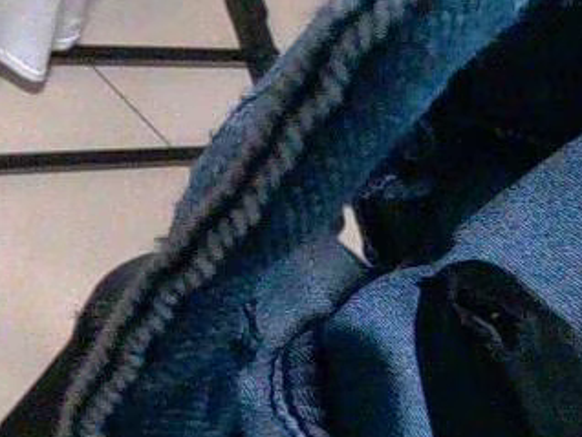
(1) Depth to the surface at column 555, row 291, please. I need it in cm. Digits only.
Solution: 12.1
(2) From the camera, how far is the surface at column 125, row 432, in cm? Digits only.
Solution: 5.9
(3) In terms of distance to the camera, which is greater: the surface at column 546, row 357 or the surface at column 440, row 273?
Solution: surface at column 440, row 273
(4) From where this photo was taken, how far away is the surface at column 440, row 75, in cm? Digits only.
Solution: 6.2
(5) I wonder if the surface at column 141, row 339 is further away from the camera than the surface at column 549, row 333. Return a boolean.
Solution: false
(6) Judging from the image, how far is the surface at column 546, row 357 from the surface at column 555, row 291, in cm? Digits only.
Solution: 5.0
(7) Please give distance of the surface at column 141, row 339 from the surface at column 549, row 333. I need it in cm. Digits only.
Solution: 4.3
